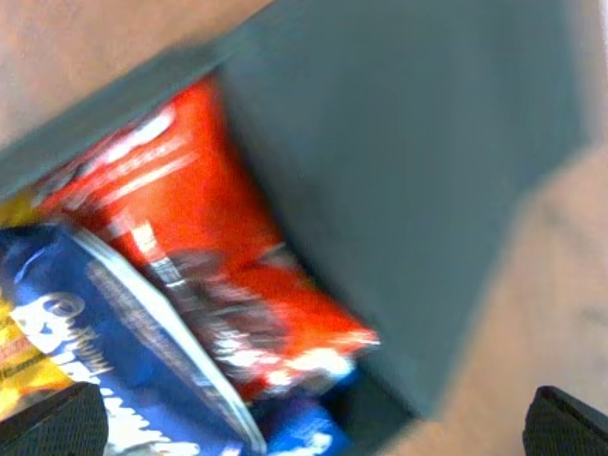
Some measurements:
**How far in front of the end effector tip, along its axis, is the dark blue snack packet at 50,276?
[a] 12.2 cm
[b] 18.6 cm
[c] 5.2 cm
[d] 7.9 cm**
c

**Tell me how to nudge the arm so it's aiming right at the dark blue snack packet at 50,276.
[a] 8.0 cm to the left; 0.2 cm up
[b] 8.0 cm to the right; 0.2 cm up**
a

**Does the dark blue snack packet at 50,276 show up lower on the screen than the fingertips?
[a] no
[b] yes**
a

